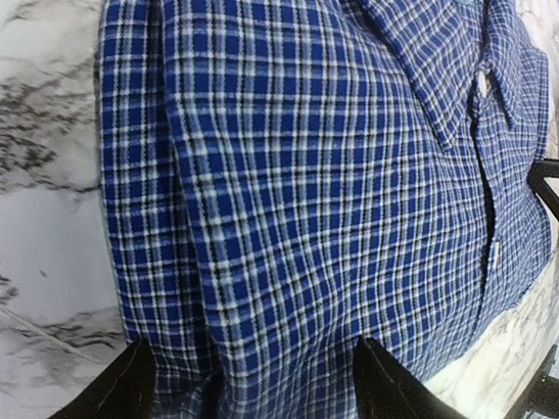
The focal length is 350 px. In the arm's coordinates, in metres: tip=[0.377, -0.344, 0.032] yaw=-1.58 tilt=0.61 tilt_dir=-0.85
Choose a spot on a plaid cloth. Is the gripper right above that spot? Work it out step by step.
Plaid cloth: at (313, 176)
Spot straight below the gripper: (253, 359)
Error right in the picture ≈ 0.029 m
Error up in the picture ≈ 0.053 m
Picture right, in the arm's axes = (cos(yaw), sin(yaw)) = (cos(-1.58), sin(-1.58)) = (-0.009, -1.000)
Picture up, in the arm's axes = (-sin(yaw), cos(yaw)) = (1.000, -0.009)
Move = error right × picture right + error up × picture up = 0.029 × (-0.009, -1.000) + 0.053 × (1.000, -0.009) = (0.053, -0.029) m
Goal = tip + move = (0.377, -0.344) + (0.053, -0.029) = (0.430, -0.373) m
Distance to move = √(0.053² + (-0.029)²) = 0.060 m
Lined up (within 0.02 m)? 0.060 ≥ 0.02, so no
